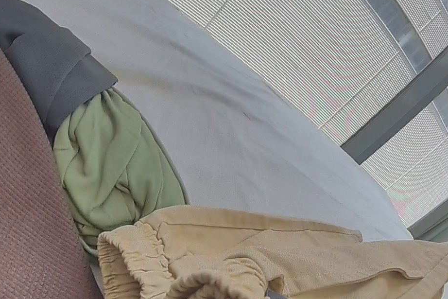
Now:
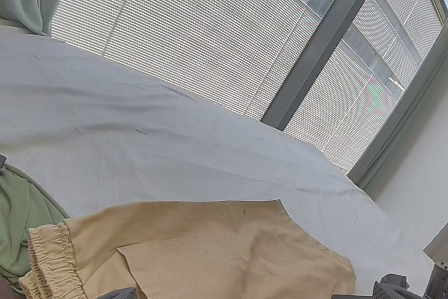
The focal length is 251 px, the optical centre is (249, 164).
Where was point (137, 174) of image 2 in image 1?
[244, 156]
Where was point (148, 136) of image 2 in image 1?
[253, 123]
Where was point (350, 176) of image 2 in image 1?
[410, 231]
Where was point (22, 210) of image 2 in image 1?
[128, 145]
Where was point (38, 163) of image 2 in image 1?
[147, 102]
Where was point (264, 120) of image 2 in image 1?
[344, 149]
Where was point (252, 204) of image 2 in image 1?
[344, 230]
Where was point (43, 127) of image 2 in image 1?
[156, 70]
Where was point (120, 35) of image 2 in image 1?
[232, 21]
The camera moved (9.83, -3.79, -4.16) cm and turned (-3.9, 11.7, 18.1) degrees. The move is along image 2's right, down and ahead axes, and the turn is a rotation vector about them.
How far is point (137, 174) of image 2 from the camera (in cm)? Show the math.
Match in image 1: (244, 156)
Lens distortion: too large to triangulate
Estimated depth ≈ 39.7 cm
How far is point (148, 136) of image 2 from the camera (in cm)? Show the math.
Match in image 1: (253, 123)
Lens distortion: too large to triangulate
Estimated depth ≈ 53.2 cm
